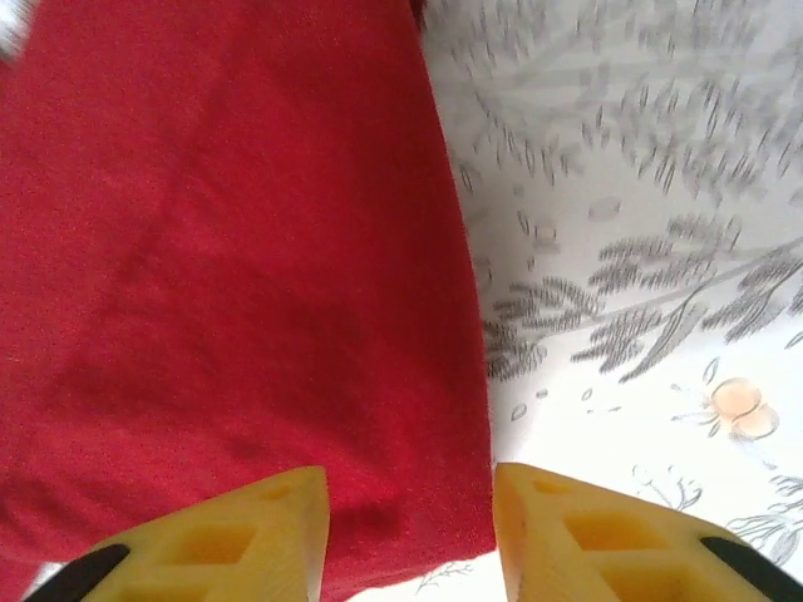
Find the depth of the cloth near x=232, y=235. Give it in inches.
Answer: 5.2 inches
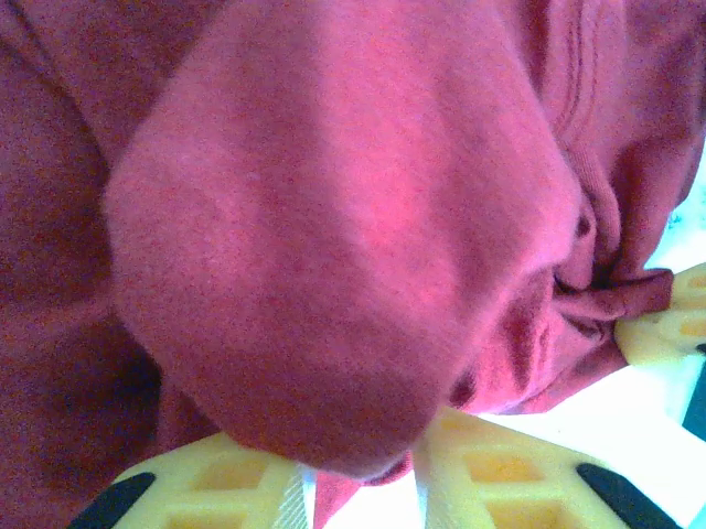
Find the depth of the t-shirt near x=302, y=225. Give it in inches.
Answer: 2.9 inches
